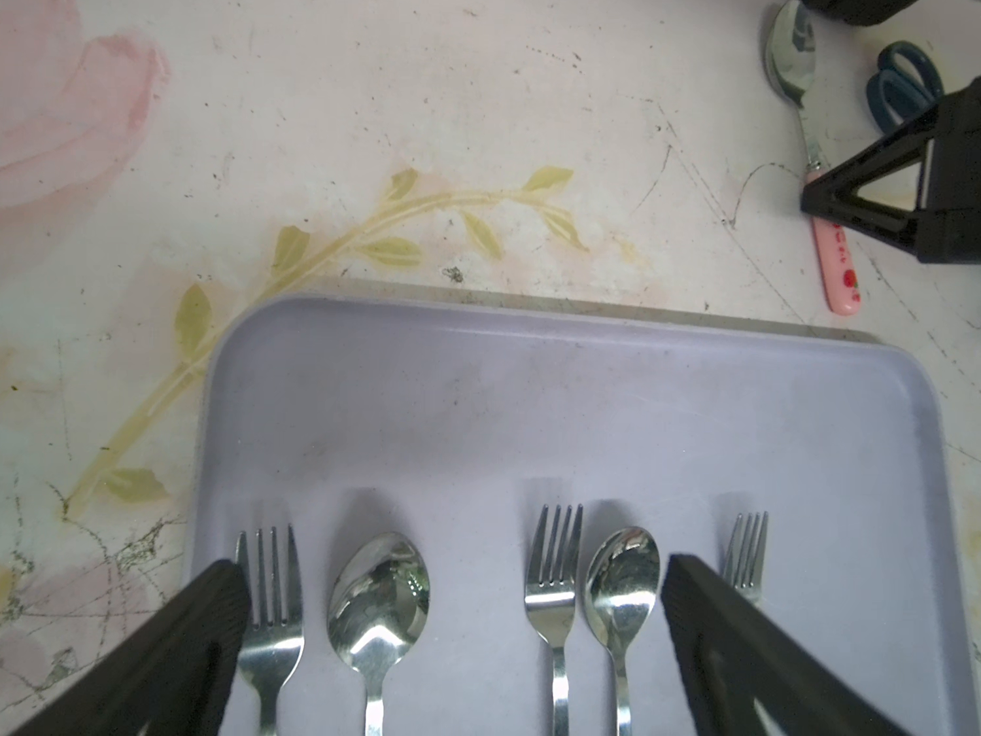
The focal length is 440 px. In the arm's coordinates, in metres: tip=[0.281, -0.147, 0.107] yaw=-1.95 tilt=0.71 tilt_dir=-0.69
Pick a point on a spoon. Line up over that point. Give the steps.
Spoon: at (378, 609)
Spot straight below the gripper: (399, 512)
Gap right in the picture ≈ -0.009 m
Gap up in the picture ≈ -0.028 m
Picture right, in the arm's axes = (cos(yaw), sin(yaw)) = (cos(-1.95), sin(-1.95)) = (-0.370, -0.929)
Picture up, in the arm's axes = (-sin(yaw), cos(yaw)) = (0.929, -0.370)
Move = gap right · picture right + gap up · picture up = -0.009 · (-0.370, -0.929) + (-0.028) · (0.929, -0.370) = (-0.023, 0.019) m
Goal = tip + move = (0.281, -0.147) + (-0.023, 0.019) = (0.258, -0.128) m
Distance to move = √((-0.023)² + 0.019²) = 0.030 m
Lined up before the move (within 0.02 m)? 0.030 ≥ 0.02, so no
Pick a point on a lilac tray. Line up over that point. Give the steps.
Lilac tray: at (417, 420)
Spot straight below the gripper: (399, 512)
Gap right in the picture ≈ 0.007 m
Gap up in the picture ≈ 0.035 m
Picture right, in the arm's axes = (cos(yaw), sin(yaw)) = (cos(-1.95), sin(-1.95)) = (-0.370, -0.929)
Picture up, in the arm's axes = (-sin(yaw), cos(yaw)) = (0.929, -0.370)
Move = gap right · picture right + gap up · picture up = 0.007 · (-0.370, -0.929) + 0.035 · (0.929, -0.370) = (0.030, -0.019) m
Goal = tip + move = (0.281, -0.147) + (0.030, -0.019) = (0.311, -0.166) m
Distance to move = √(0.030² + (-0.019)²) = 0.036 m
Lined up before the move (within 0.02 m)? 0.036 ≥ 0.02, so no
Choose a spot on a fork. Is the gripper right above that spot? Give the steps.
Fork: at (552, 574)
Spot straight below the gripper: (399, 512)
Gap right in the picture ≈ 0.068 m
Gap up in the picture ≈ -0.027 m
Picture right, in the arm's axes = (cos(yaw), sin(yaw)) = (cos(-1.95), sin(-1.95)) = (-0.370, -0.929)
Picture up, in the arm's axes = (-sin(yaw), cos(yaw)) = (0.929, -0.370)
Move = gap right · picture right + gap up · picture up = 0.068 · (-0.370, -0.929) + (-0.027) · (0.929, -0.370) = (-0.050, -0.053) m
Goal = tip + move = (0.281, -0.147) + (-0.050, -0.053) = (0.231, -0.200) m
Distance to move = √((-0.050)² + (-0.053)²) = 0.073 m
Lined up (within 0.02 m)? 0.073 ≥ 0.02, so no
